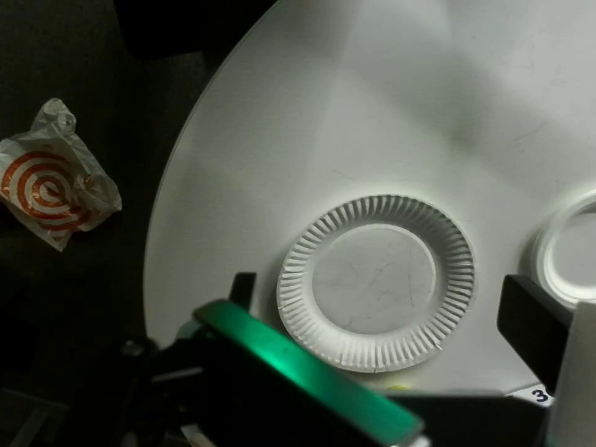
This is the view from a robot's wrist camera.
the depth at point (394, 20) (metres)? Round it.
~0.43 metres

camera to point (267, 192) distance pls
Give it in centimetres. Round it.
~49 centimetres

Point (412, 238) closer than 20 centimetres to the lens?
no

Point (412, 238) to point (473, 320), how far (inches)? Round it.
~5 inches

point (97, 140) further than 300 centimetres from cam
no

